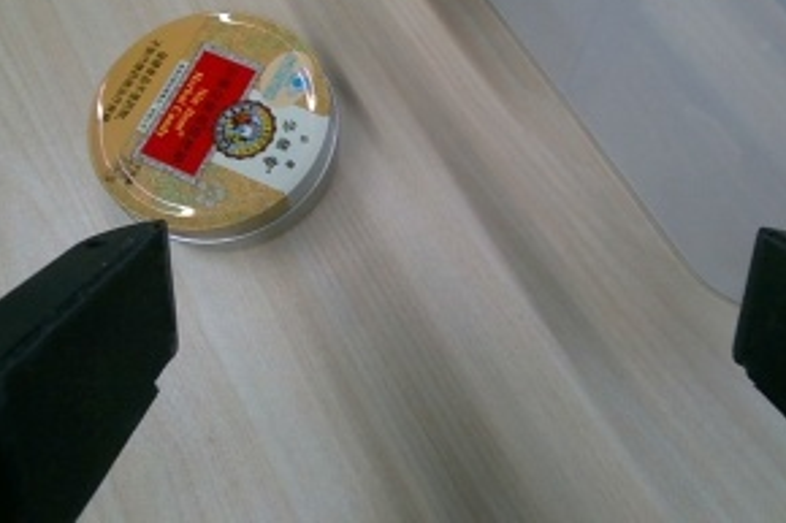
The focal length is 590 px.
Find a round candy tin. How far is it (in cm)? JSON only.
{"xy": [215, 109], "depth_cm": 16.9}
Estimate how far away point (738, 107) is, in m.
0.191
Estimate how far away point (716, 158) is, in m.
0.185
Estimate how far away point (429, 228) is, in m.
0.180
